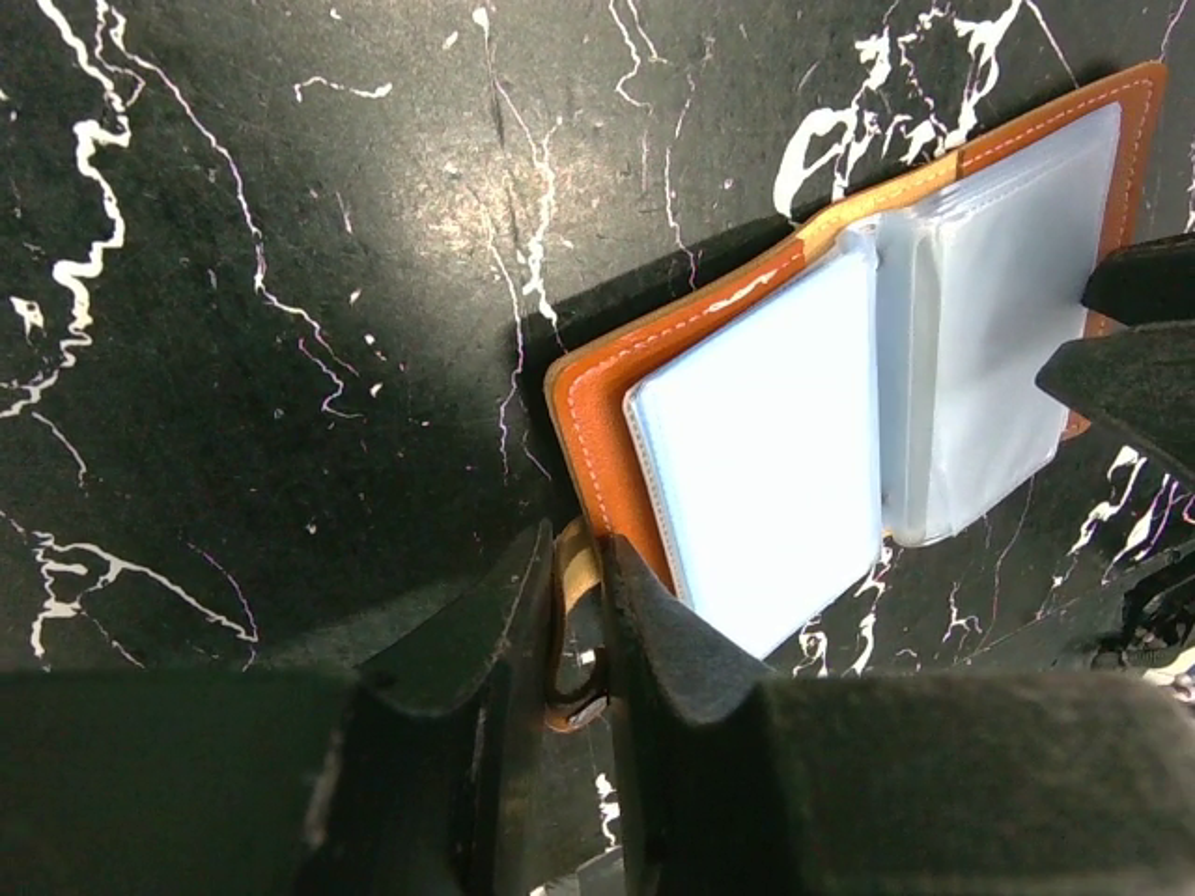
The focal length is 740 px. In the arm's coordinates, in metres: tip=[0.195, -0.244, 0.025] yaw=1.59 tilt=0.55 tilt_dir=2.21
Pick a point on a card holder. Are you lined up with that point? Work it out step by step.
Card holder: at (869, 400)
Where the gripper would land: (573, 544)
Offset right in the picture ≈ 0.069 m
Offset up in the picture ≈ 0.019 m
Picture right, in the arm's axes = (cos(yaw), sin(yaw)) = (cos(1.59), sin(1.59)) = (-0.019, 1.000)
Picture up, in the arm's axes = (-sin(yaw), cos(yaw)) = (-1.000, -0.019)
Move = offset right · picture right + offset up · picture up = 0.069 · (-0.019, 1.000) + 0.019 · (-1.000, -0.019) = (-0.020, 0.069) m
Target = tip + move = (0.195, -0.244) + (-0.020, 0.069) = (0.175, -0.175) m
Length of the move = √((-0.020)² + 0.069²) = 0.072 m
Lined up (within 0.02 m)? 0.072 ≥ 0.02, so no
